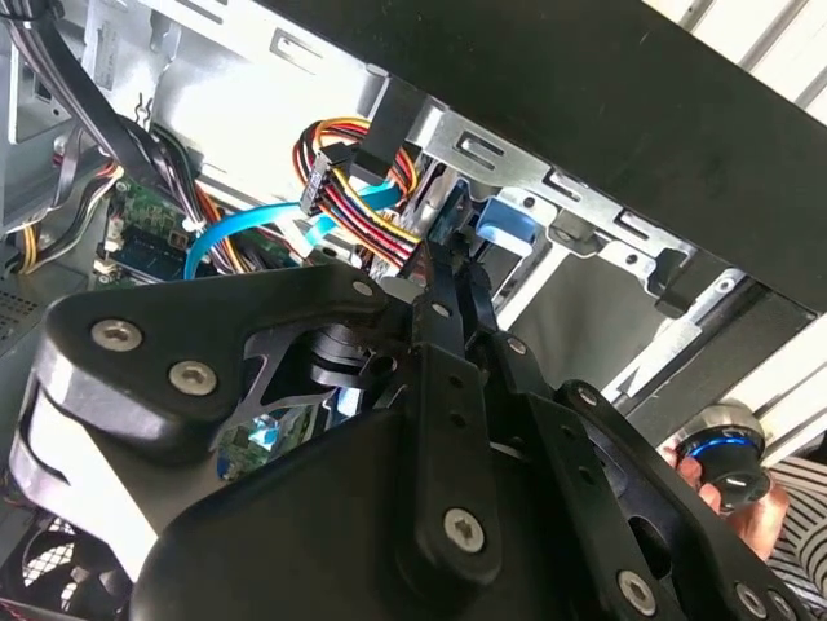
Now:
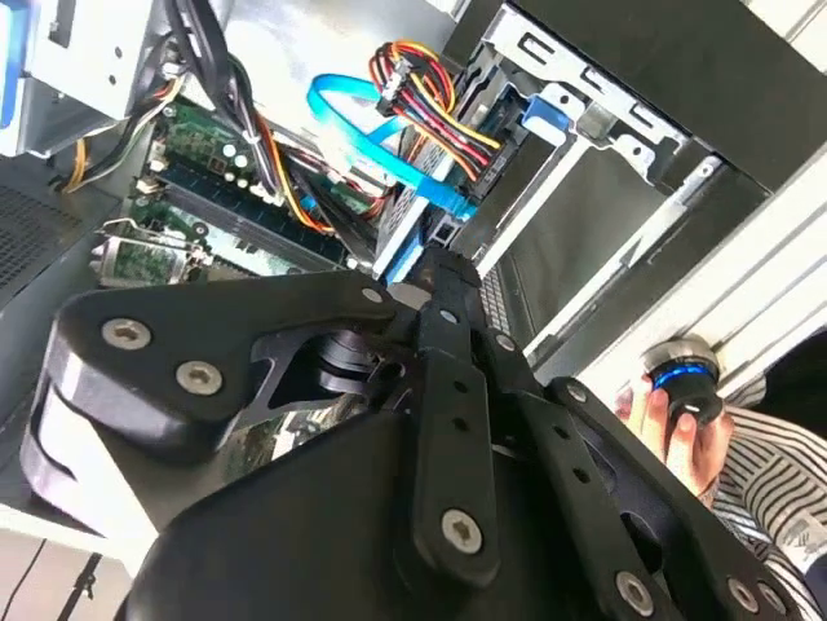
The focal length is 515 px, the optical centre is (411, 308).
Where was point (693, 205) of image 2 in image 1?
[709, 326]
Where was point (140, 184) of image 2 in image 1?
[97, 264]
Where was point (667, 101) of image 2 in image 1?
[663, 210]
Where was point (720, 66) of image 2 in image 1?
[735, 164]
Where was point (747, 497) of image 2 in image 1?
[802, 556]
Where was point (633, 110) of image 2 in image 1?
[620, 219]
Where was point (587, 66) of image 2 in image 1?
[551, 168]
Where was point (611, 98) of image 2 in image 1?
[588, 205]
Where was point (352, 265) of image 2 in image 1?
hidden
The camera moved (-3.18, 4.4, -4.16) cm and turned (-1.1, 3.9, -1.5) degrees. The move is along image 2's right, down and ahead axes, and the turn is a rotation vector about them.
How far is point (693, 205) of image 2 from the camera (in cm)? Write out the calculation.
In image 1: (709, 326)
Lens distortion: small
With the camera's turn undone = (709, 326) rotated by (1.1, -3.9, 1.5) degrees = (663, 323)
Shift in y = 323 − 205 = 118 px
Pixels from centre = 323 − 308 = 15 px
Depth = (focal length × move down − pixels from centre × move ahead) / shift = (515 × 4.4 − 15 × (-4.16)) / 118 = (2266 − (-62.4)) / 118 = 2328.4 / 118 = 19.7 cm
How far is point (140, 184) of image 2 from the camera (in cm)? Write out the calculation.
In image 1: (97, 264)
Lens distortion: small
With the camera's turn undone = (97, 264) rotated by (1.1, -3.9, 1.5) degrees = (48, 243)
Shift in x = 48 − 140 = -92 px
Pixels from centre = 48 − 411 = -363 px
Depth = (focal length × move right − pixels from centre × move ahead) / shift = (515 × (-3.18) − (-363) × (-4.16)) / (-92) = (-1637.7 − 1510.08) / (-92) = -3147.78 / (-92) = 34.2 cm
